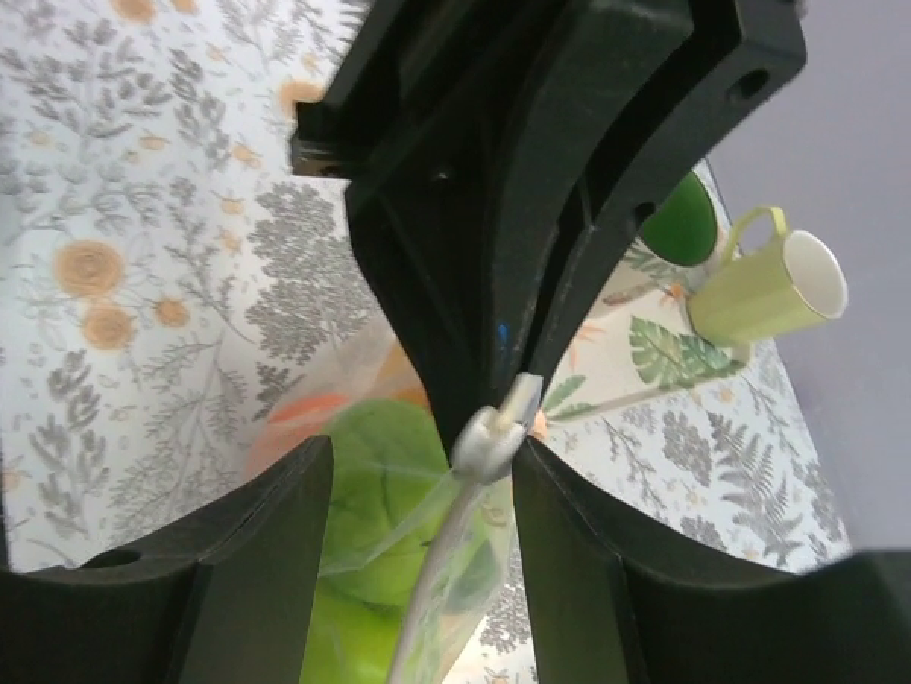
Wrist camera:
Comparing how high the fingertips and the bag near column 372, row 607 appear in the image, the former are higher.
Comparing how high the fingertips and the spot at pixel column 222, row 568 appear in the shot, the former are higher.
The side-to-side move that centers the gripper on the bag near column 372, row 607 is 1.6 centimeters left.
